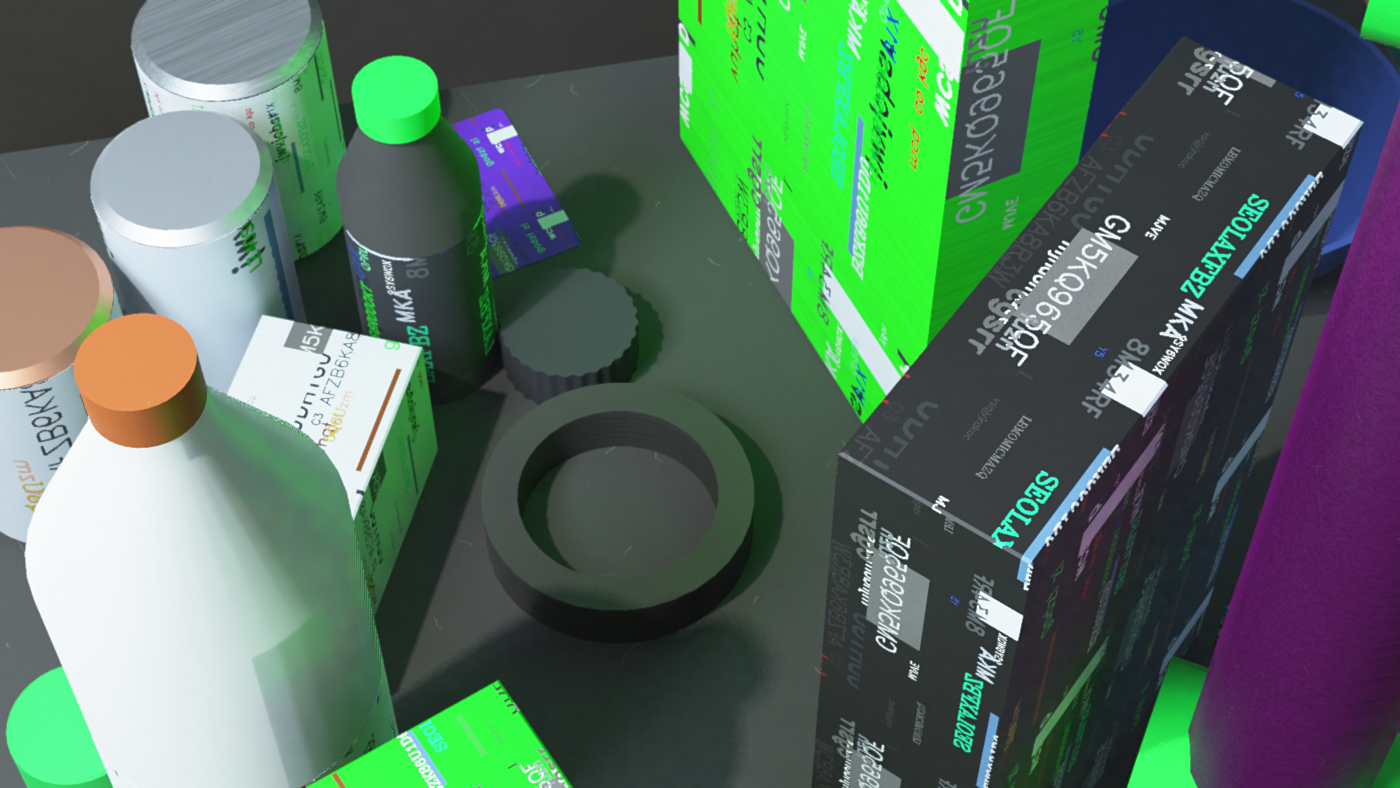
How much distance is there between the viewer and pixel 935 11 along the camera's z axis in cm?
76.3

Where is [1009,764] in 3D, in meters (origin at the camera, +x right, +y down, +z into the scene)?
(0.090, 0.107, 0.711)

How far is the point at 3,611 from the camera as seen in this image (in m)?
0.924

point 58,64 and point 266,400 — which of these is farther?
point 58,64

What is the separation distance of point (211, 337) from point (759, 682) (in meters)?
0.242

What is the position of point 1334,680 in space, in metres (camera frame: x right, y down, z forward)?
(0.163, 0.074, 0.631)

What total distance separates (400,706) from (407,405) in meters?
0.111

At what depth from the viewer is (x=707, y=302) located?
3.314ft

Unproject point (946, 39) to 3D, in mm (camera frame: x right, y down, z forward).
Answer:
(77, -110, 763)

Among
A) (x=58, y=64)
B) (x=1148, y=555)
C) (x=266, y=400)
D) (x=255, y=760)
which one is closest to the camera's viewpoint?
(x=255, y=760)

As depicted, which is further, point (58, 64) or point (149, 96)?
point (58, 64)

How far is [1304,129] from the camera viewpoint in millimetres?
686

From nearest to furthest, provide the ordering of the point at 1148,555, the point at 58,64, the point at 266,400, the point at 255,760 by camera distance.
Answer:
the point at 255,760
the point at 1148,555
the point at 266,400
the point at 58,64

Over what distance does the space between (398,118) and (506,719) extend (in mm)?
269

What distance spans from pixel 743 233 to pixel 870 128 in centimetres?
18.5

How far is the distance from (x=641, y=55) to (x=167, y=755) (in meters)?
0.902

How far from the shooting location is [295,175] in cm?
97.9

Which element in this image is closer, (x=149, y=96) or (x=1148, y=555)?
(x=1148, y=555)

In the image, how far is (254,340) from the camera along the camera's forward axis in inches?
35.94

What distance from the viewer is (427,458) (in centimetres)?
95.3

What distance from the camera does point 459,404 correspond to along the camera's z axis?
0.980m

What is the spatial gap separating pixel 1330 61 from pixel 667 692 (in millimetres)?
391

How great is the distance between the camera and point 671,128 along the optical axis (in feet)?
3.499
